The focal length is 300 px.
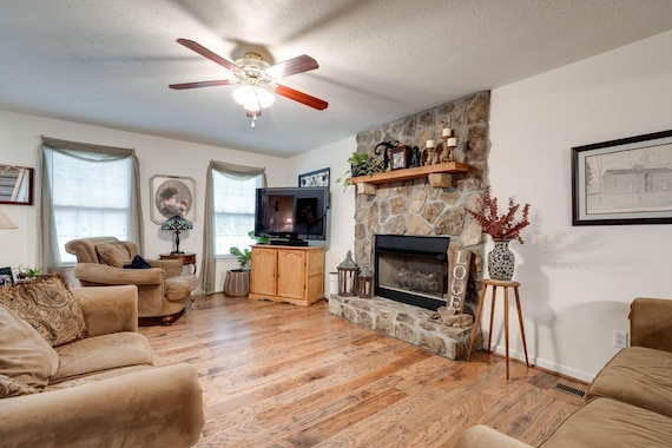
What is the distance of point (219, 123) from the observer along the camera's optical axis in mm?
3633

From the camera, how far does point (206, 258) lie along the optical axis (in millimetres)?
4599

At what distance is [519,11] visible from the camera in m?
1.73

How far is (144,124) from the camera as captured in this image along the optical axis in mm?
3733

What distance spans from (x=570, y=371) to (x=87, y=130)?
18.5 feet

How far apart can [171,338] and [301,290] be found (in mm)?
1694

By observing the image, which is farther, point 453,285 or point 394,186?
point 394,186

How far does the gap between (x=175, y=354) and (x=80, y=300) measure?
1.00 metres

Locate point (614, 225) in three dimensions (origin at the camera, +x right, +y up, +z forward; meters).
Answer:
(1.91, -0.01, 2.11)

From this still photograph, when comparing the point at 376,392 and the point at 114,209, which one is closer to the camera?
the point at 376,392

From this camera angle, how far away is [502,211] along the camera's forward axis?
2.69m

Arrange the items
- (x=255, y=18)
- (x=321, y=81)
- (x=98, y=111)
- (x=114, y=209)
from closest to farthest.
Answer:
(x=255, y=18), (x=321, y=81), (x=98, y=111), (x=114, y=209)

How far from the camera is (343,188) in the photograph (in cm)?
436

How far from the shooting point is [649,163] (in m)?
1.97

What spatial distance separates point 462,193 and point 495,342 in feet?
4.51

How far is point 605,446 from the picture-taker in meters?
0.93

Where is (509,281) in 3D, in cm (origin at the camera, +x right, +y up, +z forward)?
(133, -44, 234)

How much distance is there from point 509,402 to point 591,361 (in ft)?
2.61

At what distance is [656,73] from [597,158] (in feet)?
1.88

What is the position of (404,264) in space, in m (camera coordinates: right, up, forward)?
(0.81, -0.48, 3.56)

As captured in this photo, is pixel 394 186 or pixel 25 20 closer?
pixel 25 20

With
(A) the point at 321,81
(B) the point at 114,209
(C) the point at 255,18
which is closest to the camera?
(C) the point at 255,18

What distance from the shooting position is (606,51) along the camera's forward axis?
2130mm
